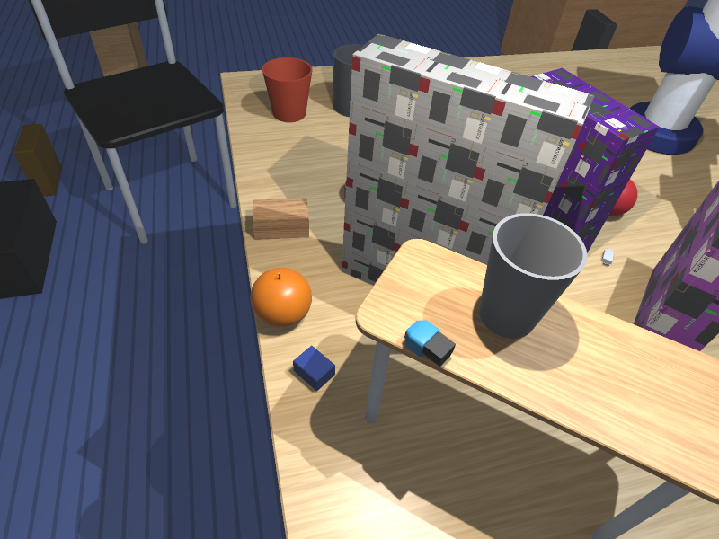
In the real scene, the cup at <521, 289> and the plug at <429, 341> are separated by 8 cm, point to point.
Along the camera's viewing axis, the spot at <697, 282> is 50 cm out.
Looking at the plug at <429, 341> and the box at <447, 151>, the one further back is the box.
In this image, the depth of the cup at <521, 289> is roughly 36 cm.
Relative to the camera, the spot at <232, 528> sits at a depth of 130 cm.
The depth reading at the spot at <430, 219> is 53 cm.
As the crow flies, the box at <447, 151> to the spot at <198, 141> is 217 cm.
